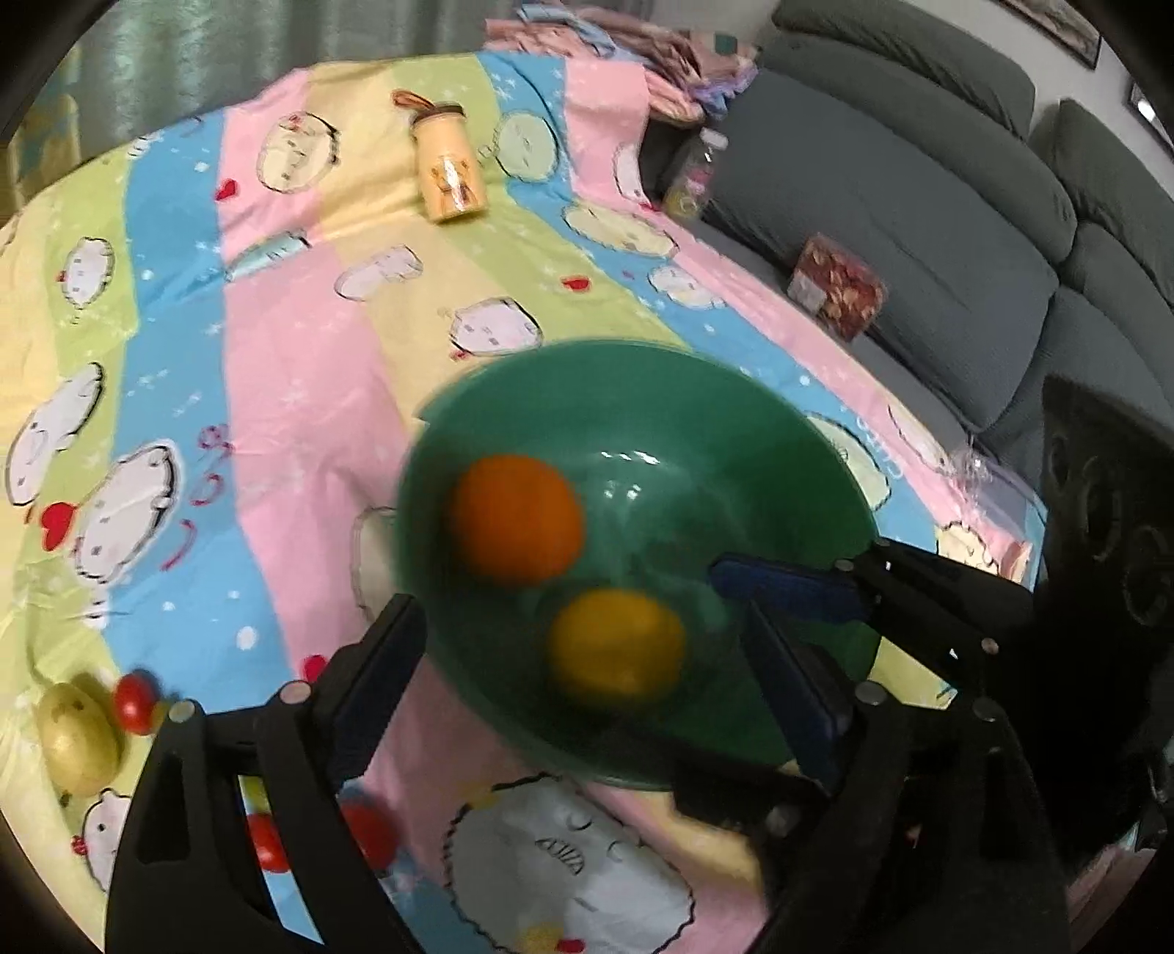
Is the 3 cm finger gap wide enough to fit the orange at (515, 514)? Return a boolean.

false

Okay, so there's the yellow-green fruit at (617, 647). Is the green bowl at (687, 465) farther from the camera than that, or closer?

farther

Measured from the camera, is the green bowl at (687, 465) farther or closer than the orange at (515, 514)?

farther

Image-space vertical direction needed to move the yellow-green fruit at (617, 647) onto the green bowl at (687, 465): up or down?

up

